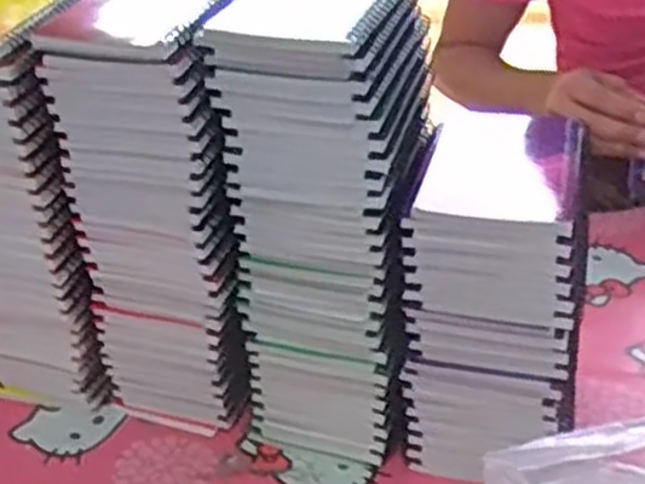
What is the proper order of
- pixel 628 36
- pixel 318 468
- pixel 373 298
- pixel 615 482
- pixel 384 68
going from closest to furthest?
1. pixel 615 482
2. pixel 384 68
3. pixel 373 298
4. pixel 318 468
5. pixel 628 36

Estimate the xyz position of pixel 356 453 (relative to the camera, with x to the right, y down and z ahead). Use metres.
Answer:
(0.021, 0.135, 0.598)

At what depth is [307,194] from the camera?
1.681 feet

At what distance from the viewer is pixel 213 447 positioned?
0.620 meters

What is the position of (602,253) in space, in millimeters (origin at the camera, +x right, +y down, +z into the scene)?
(229, 9, 790)

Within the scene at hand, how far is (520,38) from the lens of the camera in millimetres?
1101

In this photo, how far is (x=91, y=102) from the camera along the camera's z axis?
0.497 meters

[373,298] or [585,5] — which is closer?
[373,298]

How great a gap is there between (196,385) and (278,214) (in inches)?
5.79

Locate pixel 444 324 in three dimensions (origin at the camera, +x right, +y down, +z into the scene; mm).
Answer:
(69, 47, 540)

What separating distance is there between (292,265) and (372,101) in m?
0.116

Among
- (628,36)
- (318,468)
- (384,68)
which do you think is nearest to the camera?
(384,68)

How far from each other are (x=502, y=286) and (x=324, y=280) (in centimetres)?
9.9

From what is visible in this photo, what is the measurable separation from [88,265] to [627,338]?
392 mm

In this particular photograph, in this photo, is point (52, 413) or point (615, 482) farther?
point (52, 413)

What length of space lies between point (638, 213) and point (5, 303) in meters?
0.556

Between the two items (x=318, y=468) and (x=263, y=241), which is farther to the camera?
(x=318, y=468)

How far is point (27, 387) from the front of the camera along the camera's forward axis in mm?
654

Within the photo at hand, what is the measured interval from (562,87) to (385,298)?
429 millimetres

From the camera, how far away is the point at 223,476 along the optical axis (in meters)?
0.597

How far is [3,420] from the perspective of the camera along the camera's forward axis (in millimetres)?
645

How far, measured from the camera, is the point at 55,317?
0.588m

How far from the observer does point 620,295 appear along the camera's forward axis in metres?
0.745
